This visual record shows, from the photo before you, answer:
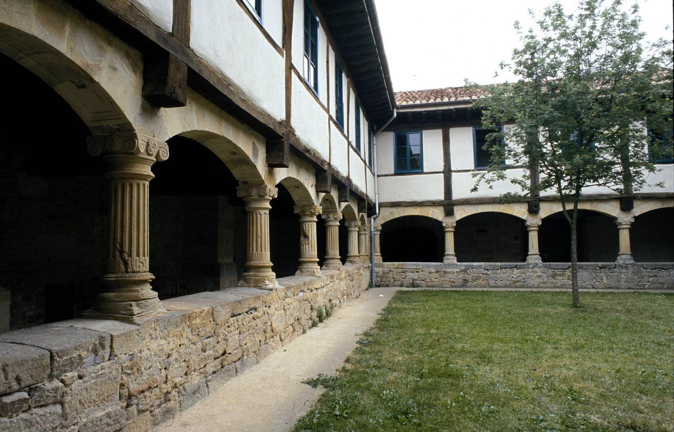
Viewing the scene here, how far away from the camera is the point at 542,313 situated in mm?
8180

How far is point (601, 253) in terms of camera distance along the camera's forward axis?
15867 mm

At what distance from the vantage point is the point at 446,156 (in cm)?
1424

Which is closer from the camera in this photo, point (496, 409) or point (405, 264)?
point (496, 409)

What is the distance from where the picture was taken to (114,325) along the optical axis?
9.40 ft

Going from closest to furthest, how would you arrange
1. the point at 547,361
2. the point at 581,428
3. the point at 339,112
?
1. the point at 581,428
2. the point at 547,361
3. the point at 339,112

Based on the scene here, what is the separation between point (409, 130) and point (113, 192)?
12.2 metres

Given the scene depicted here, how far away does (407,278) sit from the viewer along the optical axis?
46.5 feet

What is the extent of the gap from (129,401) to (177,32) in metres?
2.50

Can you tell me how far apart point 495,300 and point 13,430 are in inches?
380

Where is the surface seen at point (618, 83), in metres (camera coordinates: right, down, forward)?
(5.01, -2.35, 8.30)

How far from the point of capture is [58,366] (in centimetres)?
229

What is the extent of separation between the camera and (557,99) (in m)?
8.35

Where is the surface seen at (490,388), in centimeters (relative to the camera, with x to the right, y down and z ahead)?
(127, 143, 386)

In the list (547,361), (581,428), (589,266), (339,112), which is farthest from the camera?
(589,266)

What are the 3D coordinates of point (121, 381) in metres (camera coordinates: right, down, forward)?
(-1.27, 0.97, 2.74)

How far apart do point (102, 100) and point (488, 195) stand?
12.5m

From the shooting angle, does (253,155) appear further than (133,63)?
Yes

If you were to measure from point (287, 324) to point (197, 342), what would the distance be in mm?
2227

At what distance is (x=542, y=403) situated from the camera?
138 inches

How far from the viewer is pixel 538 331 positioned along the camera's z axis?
6445mm

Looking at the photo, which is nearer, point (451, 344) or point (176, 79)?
point (176, 79)

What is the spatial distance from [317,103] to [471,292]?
7.27m
